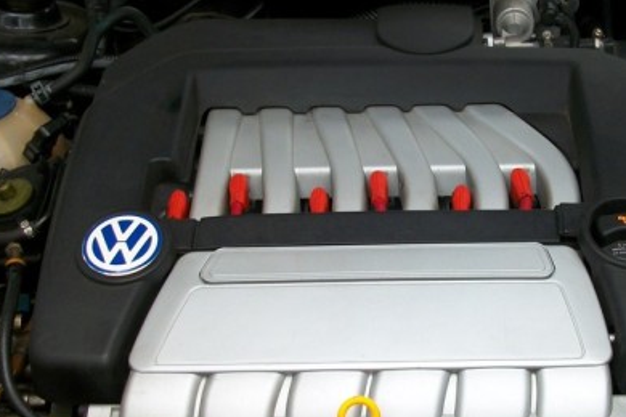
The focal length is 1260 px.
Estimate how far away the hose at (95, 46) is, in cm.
129.0
